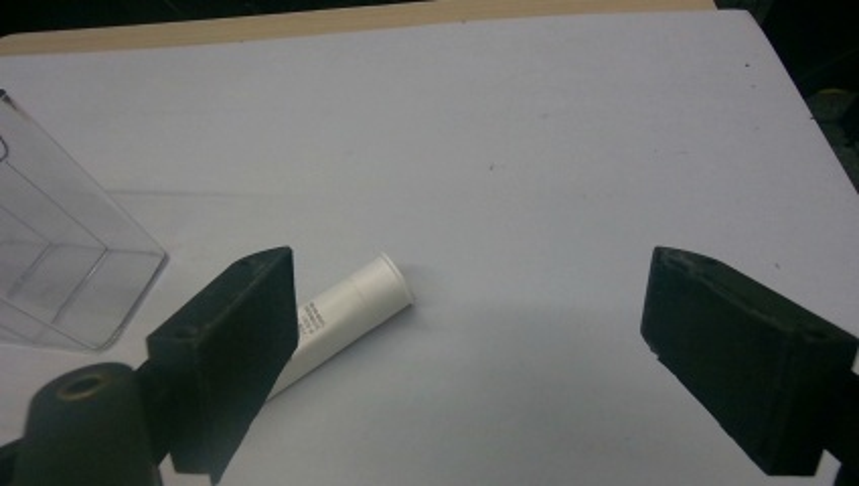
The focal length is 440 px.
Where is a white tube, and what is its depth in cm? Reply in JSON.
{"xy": [347, 312], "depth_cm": 17.4}
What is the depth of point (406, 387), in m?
0.17
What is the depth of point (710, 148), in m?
0.22
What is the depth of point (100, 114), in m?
0.36
